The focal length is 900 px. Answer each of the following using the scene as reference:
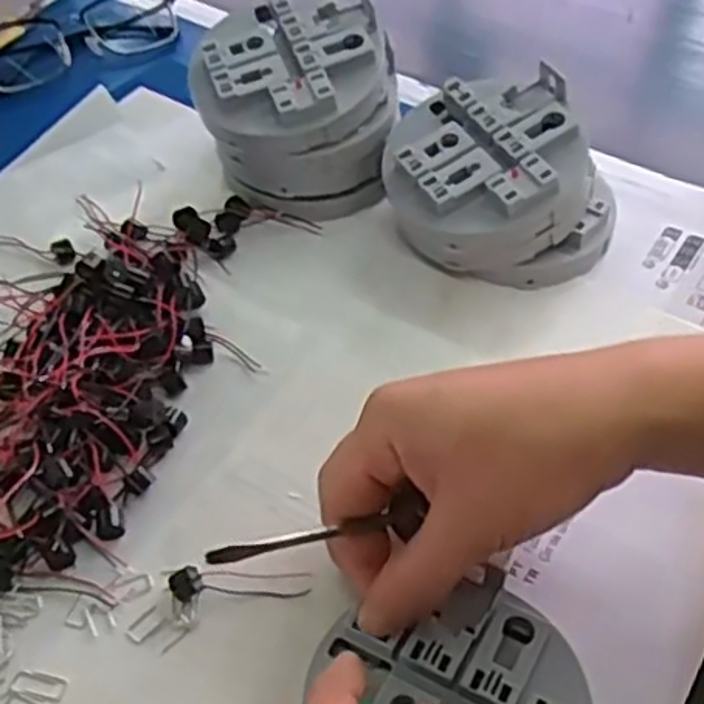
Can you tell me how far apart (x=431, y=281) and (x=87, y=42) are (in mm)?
306

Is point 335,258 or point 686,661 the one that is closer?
point 686,661

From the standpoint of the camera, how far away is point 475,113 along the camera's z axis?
0.473m

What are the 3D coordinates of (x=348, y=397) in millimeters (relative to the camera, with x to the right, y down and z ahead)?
(-2, 22, 425)

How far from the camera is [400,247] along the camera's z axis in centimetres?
48.8

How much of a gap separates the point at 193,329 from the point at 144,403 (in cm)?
4.9

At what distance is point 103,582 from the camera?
365 millimetres

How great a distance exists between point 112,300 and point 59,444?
0.079 meters

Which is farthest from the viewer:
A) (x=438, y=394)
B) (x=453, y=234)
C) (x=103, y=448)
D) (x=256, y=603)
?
(x=453, y=234)

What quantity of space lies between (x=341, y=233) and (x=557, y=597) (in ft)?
0.780

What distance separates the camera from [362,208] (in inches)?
19.94

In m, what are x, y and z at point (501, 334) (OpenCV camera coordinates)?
(0.076, -0.009, 0.457)

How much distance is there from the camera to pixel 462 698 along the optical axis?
31.1 cm

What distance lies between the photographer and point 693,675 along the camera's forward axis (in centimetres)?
33.1

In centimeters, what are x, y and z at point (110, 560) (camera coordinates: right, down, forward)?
(-10.0, 8.6, 37.1)

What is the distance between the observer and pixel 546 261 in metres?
0.463

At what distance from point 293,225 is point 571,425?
25.5 cm

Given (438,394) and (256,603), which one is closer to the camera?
(438,394)

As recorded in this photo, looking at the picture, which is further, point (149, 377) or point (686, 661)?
point (149, 377)

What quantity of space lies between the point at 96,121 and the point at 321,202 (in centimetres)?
15.8

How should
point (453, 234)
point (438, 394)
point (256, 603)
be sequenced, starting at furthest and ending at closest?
point (453, 234) > point (256, 603) > point (438, 394)

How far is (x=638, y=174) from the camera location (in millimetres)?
524

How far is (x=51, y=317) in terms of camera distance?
432 mm
